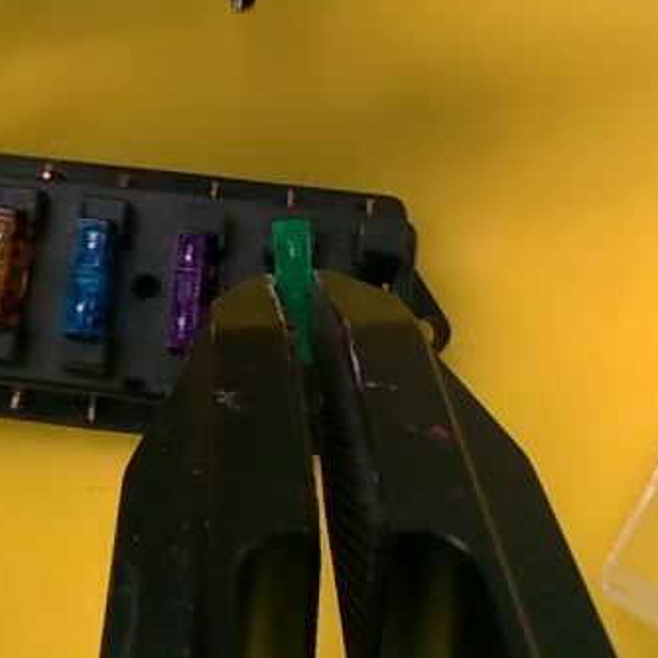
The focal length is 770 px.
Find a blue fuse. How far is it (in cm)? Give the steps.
Location: (87, 308)
Opposite edges: (84, 338), (97, 219)
Apparent size = sqrt((97 - 84)^2 + (338 - 219)^2) = 120 px
Actual size: about 2.1 cm
Depth = focal length * actual size / apparent size = 770 * 2.1 / 120 = 13.5 cm
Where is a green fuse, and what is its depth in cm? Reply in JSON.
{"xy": [292, 235], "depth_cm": 10.2}
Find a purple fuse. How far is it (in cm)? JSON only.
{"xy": [192, 298], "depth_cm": 13.8}
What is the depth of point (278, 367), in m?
0.07
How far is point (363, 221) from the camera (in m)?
0.14
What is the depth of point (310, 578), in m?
0.06
